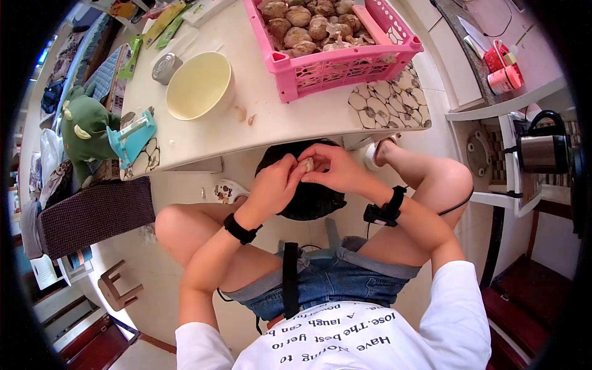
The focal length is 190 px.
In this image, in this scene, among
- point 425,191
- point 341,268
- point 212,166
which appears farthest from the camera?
point 212,166

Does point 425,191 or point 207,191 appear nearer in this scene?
point 425,191

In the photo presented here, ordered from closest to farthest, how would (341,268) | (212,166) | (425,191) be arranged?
(425,191) → (341,268) → (212,166)

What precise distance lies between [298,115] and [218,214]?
28.8 cm

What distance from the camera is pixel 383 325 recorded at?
7.05 inches

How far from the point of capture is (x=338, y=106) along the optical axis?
28.1 centimetres

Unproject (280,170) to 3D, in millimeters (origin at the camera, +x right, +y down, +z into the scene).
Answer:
(-29, -32, 308)

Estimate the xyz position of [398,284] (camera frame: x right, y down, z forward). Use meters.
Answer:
(0.237, 0.221, 0.361)

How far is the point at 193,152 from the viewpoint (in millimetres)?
295

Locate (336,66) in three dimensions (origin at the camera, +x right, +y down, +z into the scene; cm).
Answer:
(5.4, -17.5, 22.3)

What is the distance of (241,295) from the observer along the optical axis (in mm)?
362

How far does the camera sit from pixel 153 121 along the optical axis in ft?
0.934

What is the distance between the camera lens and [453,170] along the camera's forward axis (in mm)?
303

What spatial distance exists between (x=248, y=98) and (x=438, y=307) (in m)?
0.418

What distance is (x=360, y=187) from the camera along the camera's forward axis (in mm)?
301

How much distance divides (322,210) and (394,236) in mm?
200

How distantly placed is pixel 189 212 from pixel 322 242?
56.5 centimetres

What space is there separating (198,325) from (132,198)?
81.3cm

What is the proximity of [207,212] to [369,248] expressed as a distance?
1.346 ft

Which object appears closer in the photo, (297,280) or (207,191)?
(297,280)

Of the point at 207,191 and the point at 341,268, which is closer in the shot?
the point at 341,268

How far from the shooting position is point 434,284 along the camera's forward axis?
20.1cm

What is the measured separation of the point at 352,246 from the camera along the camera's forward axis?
498 mm
